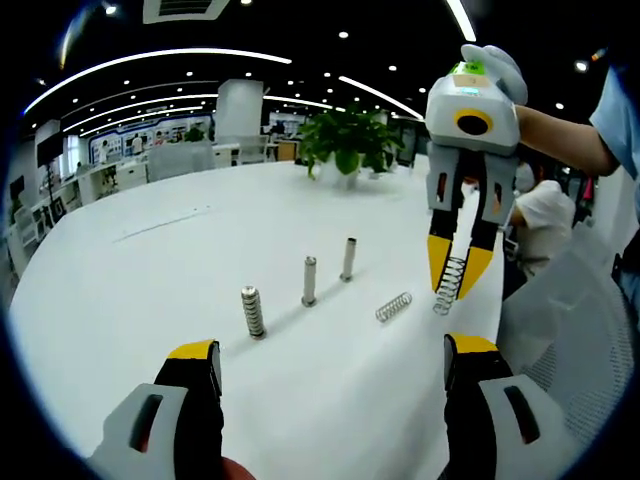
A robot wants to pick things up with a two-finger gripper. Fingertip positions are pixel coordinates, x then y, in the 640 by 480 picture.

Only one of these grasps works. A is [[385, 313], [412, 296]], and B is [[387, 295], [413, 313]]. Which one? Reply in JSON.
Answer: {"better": "B", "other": "finger_hits_object"}

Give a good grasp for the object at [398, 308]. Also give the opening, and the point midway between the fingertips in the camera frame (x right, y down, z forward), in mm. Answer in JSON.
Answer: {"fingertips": [[384, 293], [413, 317]], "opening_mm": 50, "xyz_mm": [84, 76, 242]}

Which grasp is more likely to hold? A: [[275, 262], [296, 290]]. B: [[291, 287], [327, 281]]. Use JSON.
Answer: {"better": "B", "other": "slips"}

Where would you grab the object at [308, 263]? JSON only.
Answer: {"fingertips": [[298, 275], [322, 291]]}

